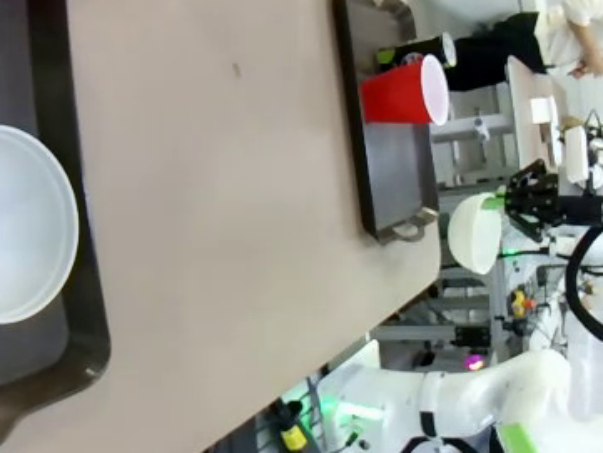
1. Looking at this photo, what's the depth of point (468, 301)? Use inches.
Close to 109.5 inches.
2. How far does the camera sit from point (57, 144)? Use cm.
Roughly 39.9 centimeters from the viewpoint.
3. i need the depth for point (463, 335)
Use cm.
269.5 centimeters from the camera.
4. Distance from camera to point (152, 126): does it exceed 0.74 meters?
No.
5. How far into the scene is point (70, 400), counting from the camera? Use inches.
Its depth is about 17.1 inches.
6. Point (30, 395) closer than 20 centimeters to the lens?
No.
